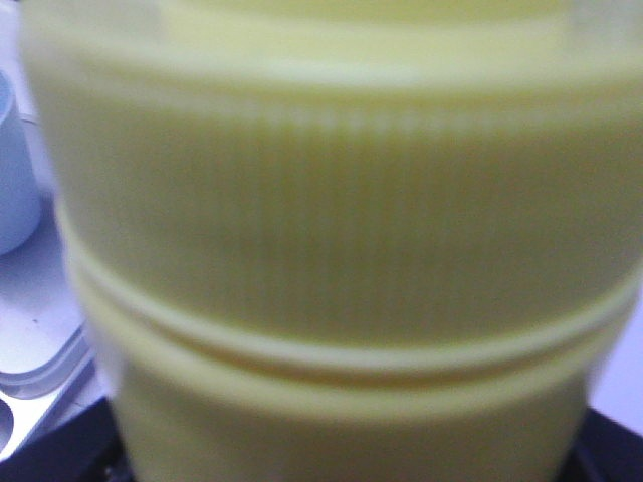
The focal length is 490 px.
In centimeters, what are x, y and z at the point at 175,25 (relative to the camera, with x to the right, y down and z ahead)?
(-4.0, -5.7, 13.9)

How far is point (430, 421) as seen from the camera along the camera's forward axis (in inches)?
3.15

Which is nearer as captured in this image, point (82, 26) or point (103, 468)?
point (103, 468)

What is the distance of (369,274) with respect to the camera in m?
0.09

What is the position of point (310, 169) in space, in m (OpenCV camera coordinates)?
(-0.001, -0.011, 0.092)

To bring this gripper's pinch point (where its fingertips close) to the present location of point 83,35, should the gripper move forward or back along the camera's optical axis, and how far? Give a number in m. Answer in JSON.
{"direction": "forward", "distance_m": 0.029}

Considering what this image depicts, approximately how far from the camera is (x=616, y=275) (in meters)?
0.26

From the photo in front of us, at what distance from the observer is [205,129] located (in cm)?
9.9

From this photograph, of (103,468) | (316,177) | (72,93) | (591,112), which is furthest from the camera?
(591,112)

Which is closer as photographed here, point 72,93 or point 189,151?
point 189,151

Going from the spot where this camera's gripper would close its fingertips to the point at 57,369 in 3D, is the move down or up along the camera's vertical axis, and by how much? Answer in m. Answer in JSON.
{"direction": "down", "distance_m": 0.037}

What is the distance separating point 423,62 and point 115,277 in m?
0.10

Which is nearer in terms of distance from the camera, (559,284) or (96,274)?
(96,274)

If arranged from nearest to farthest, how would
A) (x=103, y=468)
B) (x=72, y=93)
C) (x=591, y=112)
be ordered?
(x=103, y=468) → (x=72, y=93) → (x=591, y=112)

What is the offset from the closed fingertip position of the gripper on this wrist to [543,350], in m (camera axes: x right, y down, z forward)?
(0.055, -0.001, 0.011)

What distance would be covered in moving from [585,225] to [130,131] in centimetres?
18.2

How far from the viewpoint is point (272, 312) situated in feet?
0.32

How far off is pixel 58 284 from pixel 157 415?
22.7cm

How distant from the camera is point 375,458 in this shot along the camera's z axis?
0.07 metres

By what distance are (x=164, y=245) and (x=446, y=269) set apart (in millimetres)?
60

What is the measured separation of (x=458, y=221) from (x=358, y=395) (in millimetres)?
37

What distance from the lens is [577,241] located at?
0.671 ft

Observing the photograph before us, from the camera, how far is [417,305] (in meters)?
0.10

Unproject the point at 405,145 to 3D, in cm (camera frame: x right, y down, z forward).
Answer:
(1.6, -1.6, 9.2)

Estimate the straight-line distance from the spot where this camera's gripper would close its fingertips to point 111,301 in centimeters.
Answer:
6.3

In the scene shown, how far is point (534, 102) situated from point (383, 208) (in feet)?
0.24

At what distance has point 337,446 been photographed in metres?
0.07
